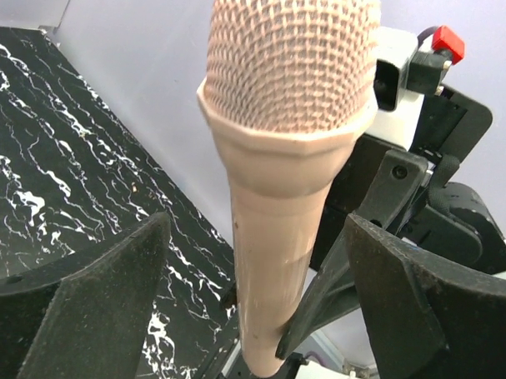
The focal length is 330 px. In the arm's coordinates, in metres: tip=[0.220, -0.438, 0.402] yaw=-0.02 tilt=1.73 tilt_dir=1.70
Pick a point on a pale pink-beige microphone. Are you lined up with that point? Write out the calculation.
Pale pink-beige microphone: at (286, 94)
Where the gripper would land if lowered vertically: below the image
Error right in the image ≈ -0.044 m
Error up in the image ≈ -0.033 m, ignoring height (the point only appears above the landing spot because of the viewpoint)
Image right, in the arm's axes = (cos(yaw), sin(yaw)) = (cos(-0.02), sin(-0.02)) = (1.000, -0.020)
Image up, in the arm's axes = (-sin(yaw), cos(yaw)) = (0.020, 1.000)
Move = error right × image right + error up × image up = -0.044 × (1.000, -0.020) + (-0.033) × (0.020, 1.000) = (-0.045, -0.032) m
New position = tip + move = (0.220, -0.438) + (-0.045, -0.032) = (0.175, -0.470) m
Distance to move = √((-0.045)² + (-0.032)²) = 0.055 m
Lined up (within 0.02 m)? 0.055 ≥ 0.02, so no
